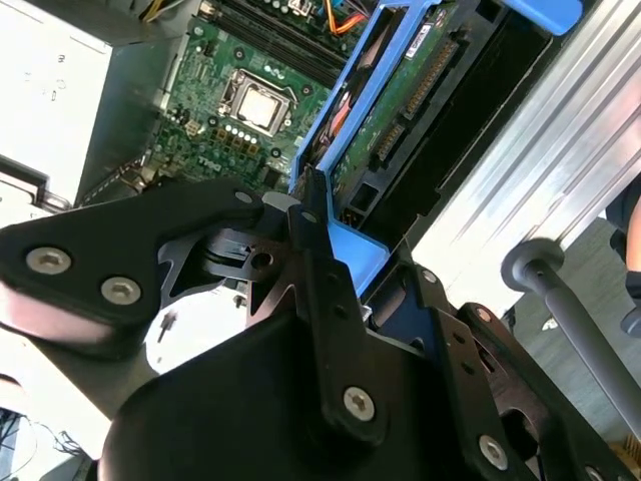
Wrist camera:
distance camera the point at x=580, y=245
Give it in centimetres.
144.5 cm
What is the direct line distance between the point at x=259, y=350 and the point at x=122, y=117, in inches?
13.1 in
